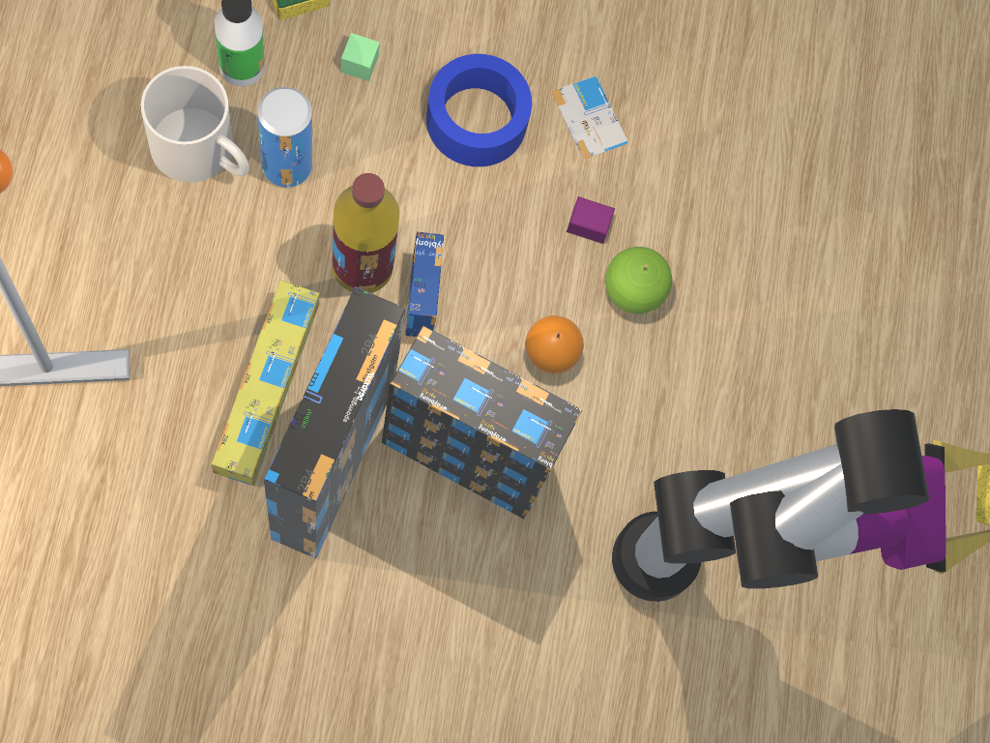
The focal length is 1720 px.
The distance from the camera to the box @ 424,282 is 1.7 meters.
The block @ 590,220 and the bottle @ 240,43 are 0.4 meters apart.
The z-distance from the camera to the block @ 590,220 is 1.8 meters.
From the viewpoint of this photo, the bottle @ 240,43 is 1.7 meters away.
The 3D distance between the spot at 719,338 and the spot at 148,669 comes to 0.7 meters.
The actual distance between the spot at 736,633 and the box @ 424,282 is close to 0.5 meters.
